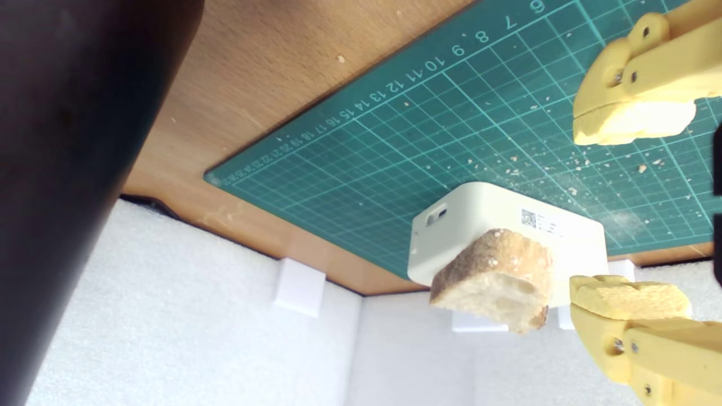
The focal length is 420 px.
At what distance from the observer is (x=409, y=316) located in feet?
1.896

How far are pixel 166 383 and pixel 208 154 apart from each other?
26.4cm

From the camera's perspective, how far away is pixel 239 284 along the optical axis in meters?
0.535

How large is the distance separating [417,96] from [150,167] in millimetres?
278

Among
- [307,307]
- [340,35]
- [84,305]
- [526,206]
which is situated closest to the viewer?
[340,35]

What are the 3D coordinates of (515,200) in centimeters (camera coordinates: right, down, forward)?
(12.8, -1.0, 32.5)

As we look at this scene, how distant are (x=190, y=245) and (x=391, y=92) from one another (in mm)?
348

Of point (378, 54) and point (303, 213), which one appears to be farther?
point (303, 213)

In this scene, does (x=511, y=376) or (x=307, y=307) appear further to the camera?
(x=307, y=307)

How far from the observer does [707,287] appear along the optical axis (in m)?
0.364

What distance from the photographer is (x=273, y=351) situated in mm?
545

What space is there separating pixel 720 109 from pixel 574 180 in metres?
0.095

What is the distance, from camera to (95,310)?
434mm

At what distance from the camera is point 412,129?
0.931ft

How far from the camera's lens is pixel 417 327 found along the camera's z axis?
0.563 m

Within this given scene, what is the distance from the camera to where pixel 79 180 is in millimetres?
118

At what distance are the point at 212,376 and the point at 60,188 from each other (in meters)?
0.434

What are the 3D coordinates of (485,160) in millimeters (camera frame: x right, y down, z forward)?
(97, -37, 299)

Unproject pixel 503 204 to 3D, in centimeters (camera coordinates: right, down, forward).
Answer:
(11.8, -0.6, 32.0)

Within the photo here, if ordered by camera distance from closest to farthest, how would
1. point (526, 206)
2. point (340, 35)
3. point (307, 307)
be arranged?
point (340, 35) → point (526, 206) → point (307, 307)

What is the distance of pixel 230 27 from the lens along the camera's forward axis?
0.783ft

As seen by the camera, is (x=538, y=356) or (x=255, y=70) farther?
(x=538, y=356)

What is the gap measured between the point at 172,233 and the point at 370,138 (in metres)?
0.306
